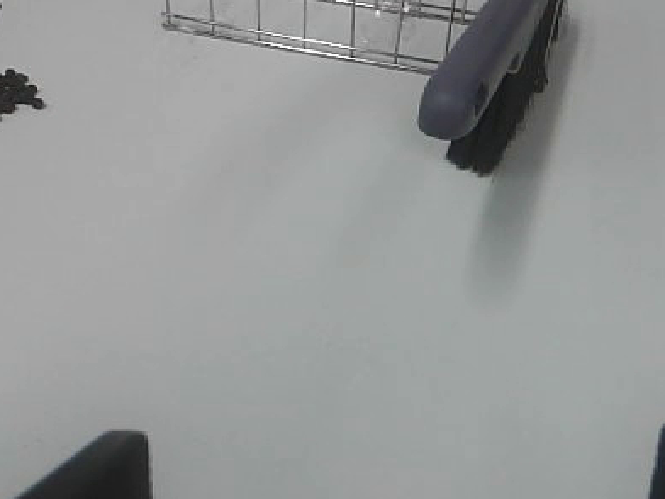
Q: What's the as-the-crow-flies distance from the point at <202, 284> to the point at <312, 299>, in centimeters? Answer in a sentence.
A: A straight line from the point at <202, 284> to the point at <312, 299> would be 6.3cm long.
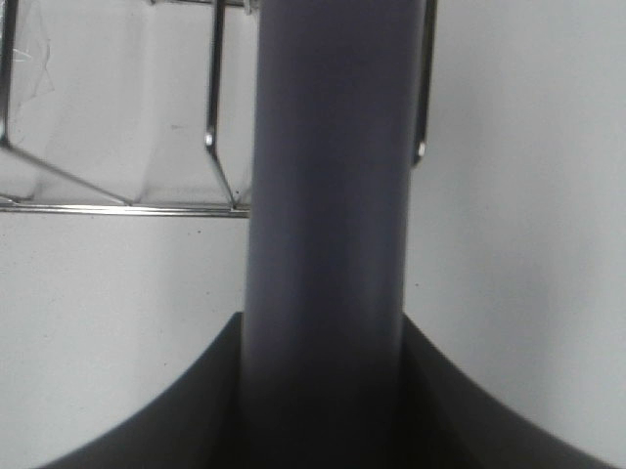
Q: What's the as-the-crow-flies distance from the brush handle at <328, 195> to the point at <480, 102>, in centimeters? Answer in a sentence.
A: A straight line from the brush handle at <328, 195> to the point at <480, 102> would be 14.9cm long.
